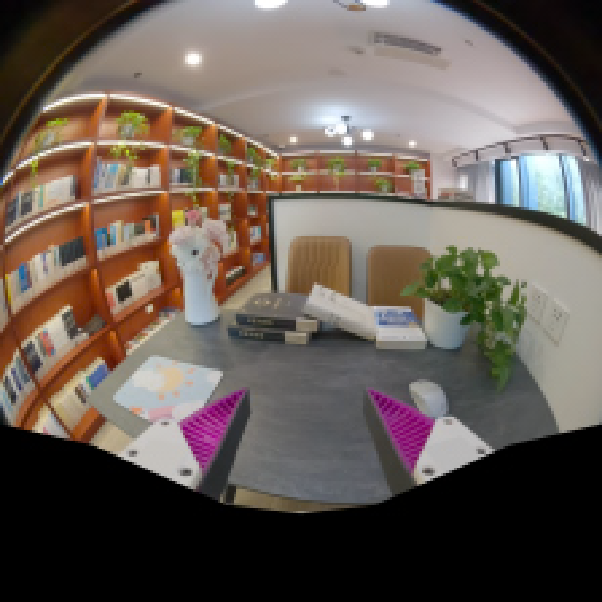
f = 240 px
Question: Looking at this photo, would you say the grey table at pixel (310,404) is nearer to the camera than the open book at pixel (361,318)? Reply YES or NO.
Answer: YES.

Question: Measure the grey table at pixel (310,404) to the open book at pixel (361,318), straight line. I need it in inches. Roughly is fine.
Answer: 12in.

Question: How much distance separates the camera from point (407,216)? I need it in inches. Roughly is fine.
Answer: 55in.

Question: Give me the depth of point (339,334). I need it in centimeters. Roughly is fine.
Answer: 66cm.

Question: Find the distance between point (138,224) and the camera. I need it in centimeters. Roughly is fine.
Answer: 150cm.

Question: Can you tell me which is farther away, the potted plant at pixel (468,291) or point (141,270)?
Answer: Point (141,270).

